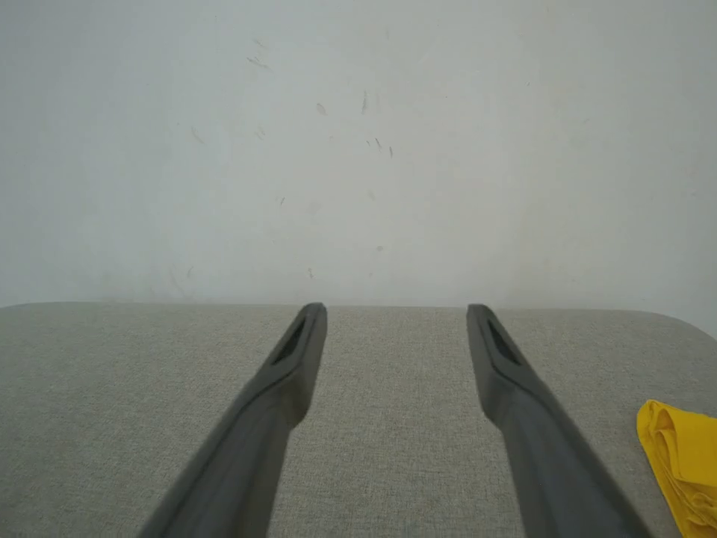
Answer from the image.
depth from camera for the point at <682, 332>
[A] 22.0cm
[B] 38.9cm
[B] 38.9cm
In the actual world, the point at <166, 306> is how far from the point at <432, 243>?
[A] 21.5cm
[B] 41.0cm
[B] 41.0cm
Which is further off, the point at <658, 269> or the point at <278, 449>?
[A] the point at <278, 449>
[B] the point at <658, 269>
[B] the point at <658, 269>
